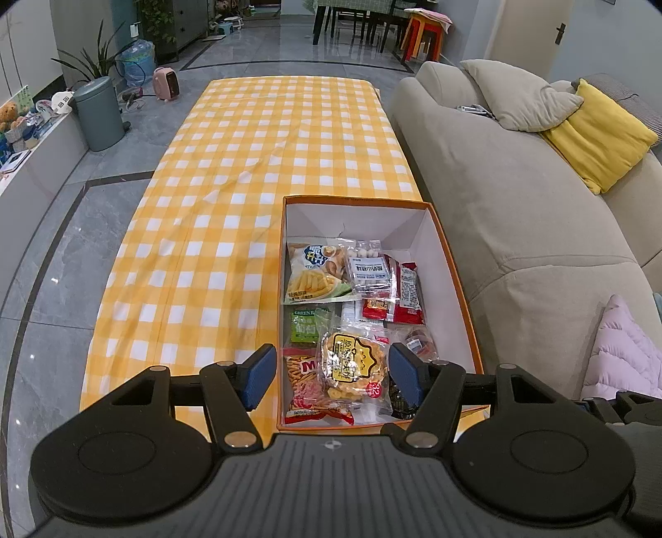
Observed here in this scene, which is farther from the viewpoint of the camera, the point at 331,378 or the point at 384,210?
the point at 384,210

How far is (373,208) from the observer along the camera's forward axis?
1.380 feet

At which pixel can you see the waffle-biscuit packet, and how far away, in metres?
[352, 366], 0.332 metres

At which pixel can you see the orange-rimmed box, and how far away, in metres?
(450,265), 0.360 metres

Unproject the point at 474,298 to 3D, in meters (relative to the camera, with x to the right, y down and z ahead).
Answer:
(0.324, 0.051, 0.646)

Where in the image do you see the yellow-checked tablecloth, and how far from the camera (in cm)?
(232,206), 53.0 cm

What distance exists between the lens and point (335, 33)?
9.581 feet

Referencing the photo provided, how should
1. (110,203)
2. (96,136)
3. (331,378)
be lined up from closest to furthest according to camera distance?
(331,378)
(110,203)
(96,136)

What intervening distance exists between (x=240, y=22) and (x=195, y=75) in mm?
2039

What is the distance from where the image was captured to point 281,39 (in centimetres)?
263.4

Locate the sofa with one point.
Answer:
(516, 215)

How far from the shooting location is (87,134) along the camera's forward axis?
117.2 centimetres

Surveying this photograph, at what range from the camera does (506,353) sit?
53.0 centimetres

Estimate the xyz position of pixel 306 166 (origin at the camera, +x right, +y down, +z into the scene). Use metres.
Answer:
(-0.054, -0.228, 0.613)

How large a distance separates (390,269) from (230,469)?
0.41 m

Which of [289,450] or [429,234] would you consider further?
[429,234]

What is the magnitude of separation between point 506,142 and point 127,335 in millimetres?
1087

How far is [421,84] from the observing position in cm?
104.0

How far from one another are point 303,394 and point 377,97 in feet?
2.98

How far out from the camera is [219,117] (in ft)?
2.36

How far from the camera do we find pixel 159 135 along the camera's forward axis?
1341 millimetres
